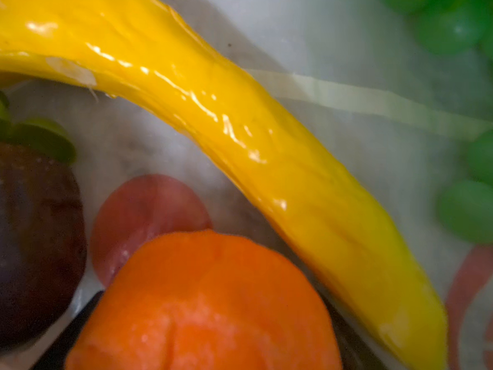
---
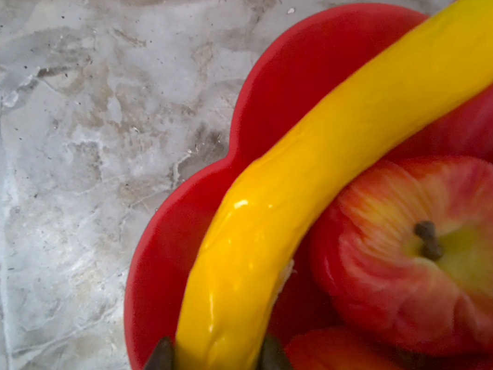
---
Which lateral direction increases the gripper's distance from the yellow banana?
left
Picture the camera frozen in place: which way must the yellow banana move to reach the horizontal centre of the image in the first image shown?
right
